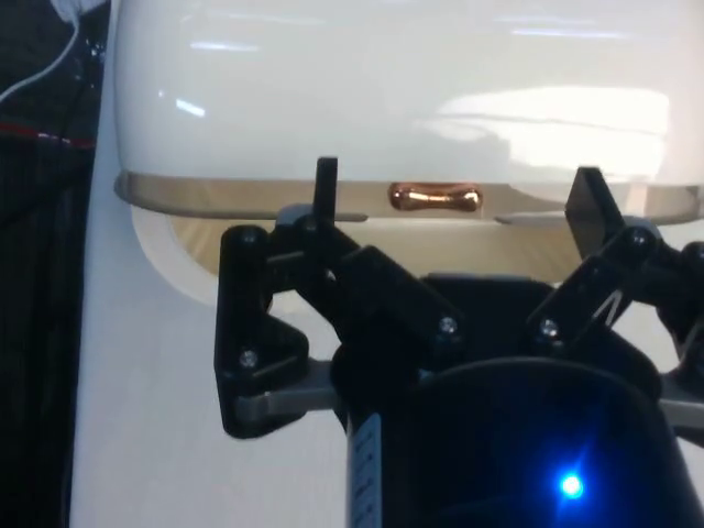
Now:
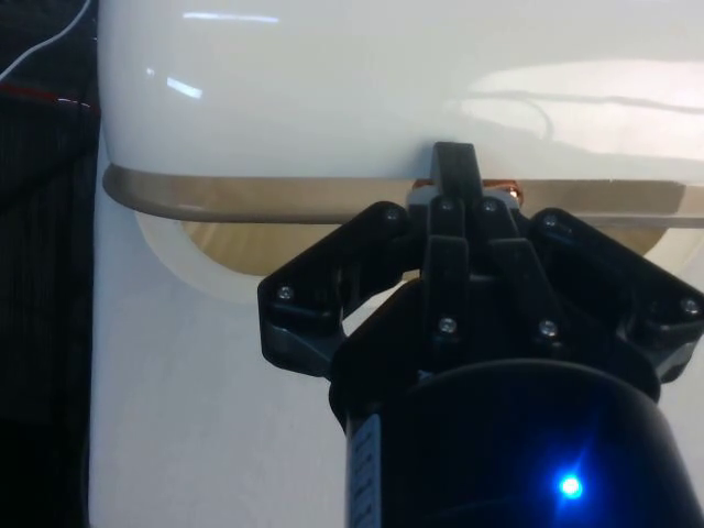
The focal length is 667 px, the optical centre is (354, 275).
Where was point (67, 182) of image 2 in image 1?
[46, 214]
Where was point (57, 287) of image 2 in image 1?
[32, 318]
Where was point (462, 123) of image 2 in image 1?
[427, 136]
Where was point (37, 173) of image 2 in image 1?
[20, 202]
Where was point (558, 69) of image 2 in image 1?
[505, 92]
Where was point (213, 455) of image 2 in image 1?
[193, 468]
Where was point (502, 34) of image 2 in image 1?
[458, 62]
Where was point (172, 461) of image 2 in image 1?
[152, 474]
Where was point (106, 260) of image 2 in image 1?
[95, 276]
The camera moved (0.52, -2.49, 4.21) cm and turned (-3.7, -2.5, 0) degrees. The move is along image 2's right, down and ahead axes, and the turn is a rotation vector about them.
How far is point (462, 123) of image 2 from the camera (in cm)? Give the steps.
Match in image 1: (427, 136)
Lens distortion: small
Without the rotation = (427, 136) rotated by (3.7, 2.5, 0) degrees = (458, 89)
Shift in y = 89 − 123 = -34 px
Pixels from centre = 89 − 275 = -186 px
Depth = (focal length × move down − pixels from centre × move ahead) / shift = (667 × (-2.49) − (-186) × 4.21) / (-34) = (-1660.83 − (-783.06)) / (-34) = -877.77 / (-34) = 25.8 cm
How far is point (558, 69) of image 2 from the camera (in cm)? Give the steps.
Match in image 1: (505, 92)
Lens distortion: small
Without the rotation = (505, 92) rotated by (3.7, 2.5, 0) degrees = (539, 42)
Shift in y = 42 − 69 = -27 px
Pixels from centre = 42 − 275 = -233 px
Depth = (focal length × move down − pixels from centre × move ahead) / shift = (667 × (-2.49) − (-233) × 4.21) / (-27) = (-1660.83 − (-980.93)) / (-27) = -679.9 / (-27) = 25.2 cm
